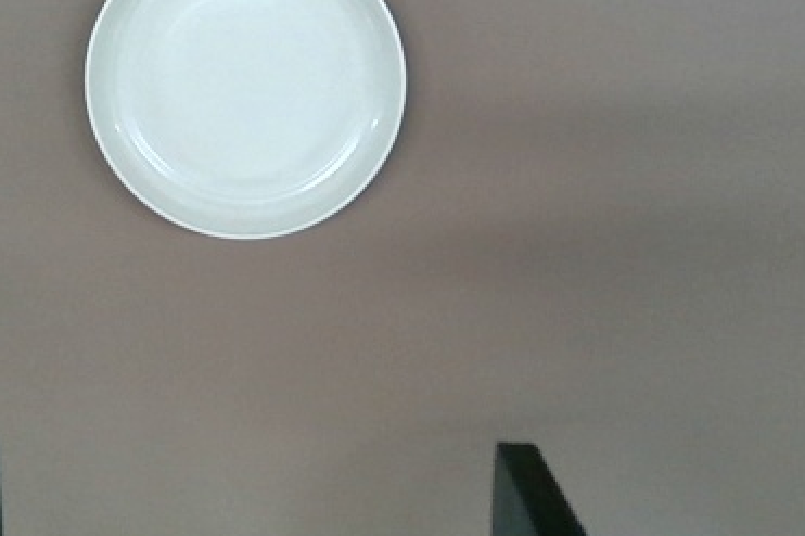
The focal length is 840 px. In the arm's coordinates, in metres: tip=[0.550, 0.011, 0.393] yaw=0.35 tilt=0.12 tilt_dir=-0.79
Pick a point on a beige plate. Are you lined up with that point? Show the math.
Beige plate: at (246, 81)
Spot straight below the gripper: (253, 110)
Offset right in the picture ≈ -0.004 m
Offset up in the picture ≈ 0.018 m
Picture right, in the arm's axes = (cos(yaw), sin(yaw)) = (cos(0.35), sin(0.35)) = (0.939, 0.343)
Picture up, in the arm's axes = (-sin(yaw), cos(yaw)) = (-0.343, 0.939)
Move = offset right * picture right + offset up * picture up = -0.004 * (0.939, 0.343) + 0.018 * (-0.343, 0.939) = (-0.010, 0.016) m
New position = tip + move = (0.550, 0.011) + (-0.010, 0.016) = (0.540, 0.027) m
Length of the move = sqrt((-0.010)^2 + 0.016^2) = 0.019 m
Lined up (within 0.02 m)? 0.019 < 0.02, so yes
